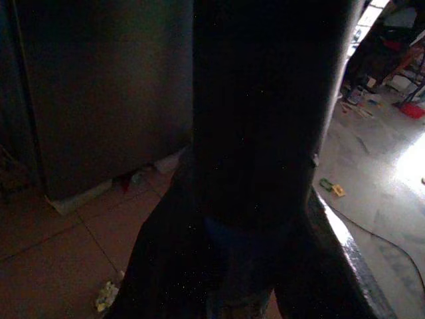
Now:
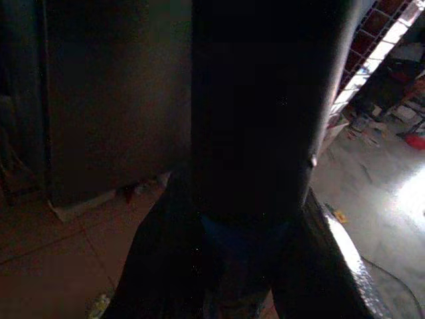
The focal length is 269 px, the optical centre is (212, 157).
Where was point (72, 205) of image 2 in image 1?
[68, 198]
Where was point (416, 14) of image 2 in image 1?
out of view
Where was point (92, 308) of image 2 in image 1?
[97, 295]
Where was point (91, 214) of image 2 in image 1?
[90, 205]
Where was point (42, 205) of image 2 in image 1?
[39, 200]
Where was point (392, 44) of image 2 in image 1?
[381, 8]
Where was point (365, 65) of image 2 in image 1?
[353, 33]
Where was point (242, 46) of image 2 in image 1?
on the gripper
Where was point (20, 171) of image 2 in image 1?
[13, 168]
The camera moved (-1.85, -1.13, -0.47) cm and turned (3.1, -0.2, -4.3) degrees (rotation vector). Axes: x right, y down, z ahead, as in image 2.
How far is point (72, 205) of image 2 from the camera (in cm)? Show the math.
Same point in image 1: (68, 198)
Lens distortion: small
Corrected for the turn = (68, 198) rotated by (-3.1, 0.2, 4.3) degrees = (65, 202)
Shift in x = 65 - 72 = -7 px, too small to triangulate
Depth by eye ≈ 87.5 cm
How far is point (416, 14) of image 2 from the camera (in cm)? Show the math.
Same point in image 1: out of view, so can't triangulate
Depth by eye ≈ 70.3 cm
